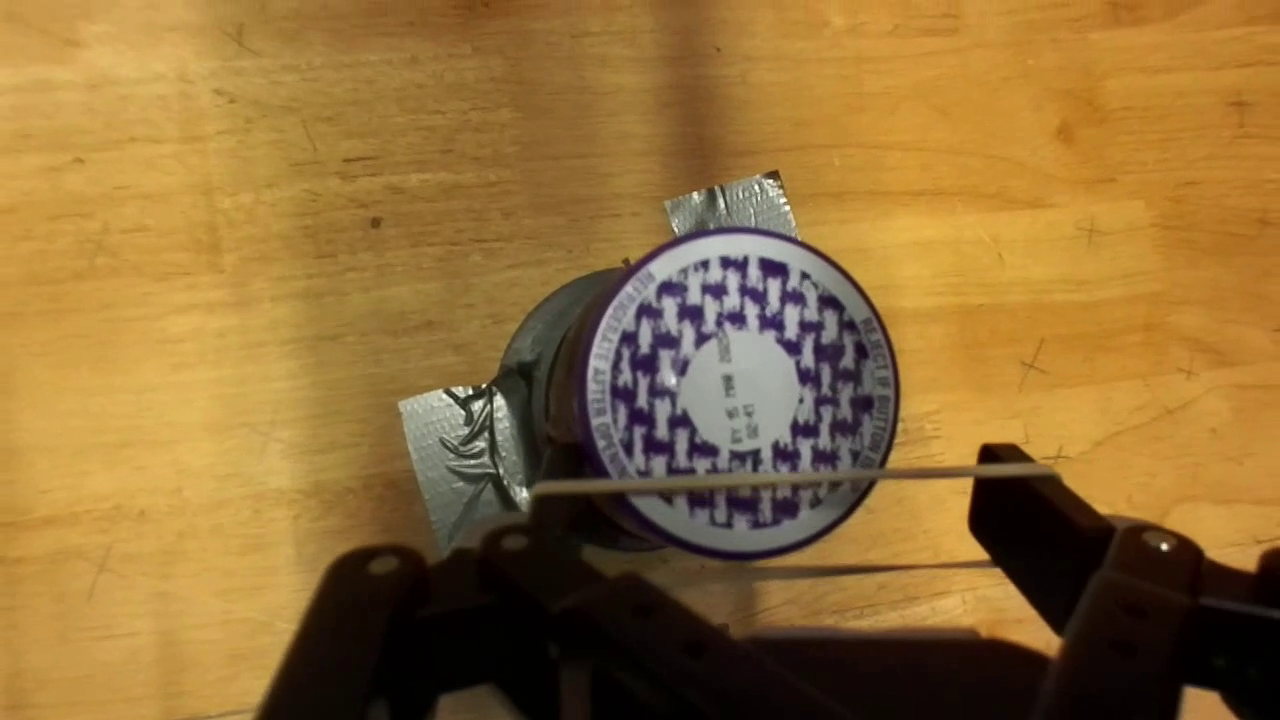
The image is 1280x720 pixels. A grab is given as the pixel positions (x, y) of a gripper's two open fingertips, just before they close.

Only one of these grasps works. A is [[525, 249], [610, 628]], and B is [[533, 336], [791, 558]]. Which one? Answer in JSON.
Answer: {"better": "B", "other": "slips"}

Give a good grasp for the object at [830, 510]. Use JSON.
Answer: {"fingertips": [[675, 214], [732, 586]]}

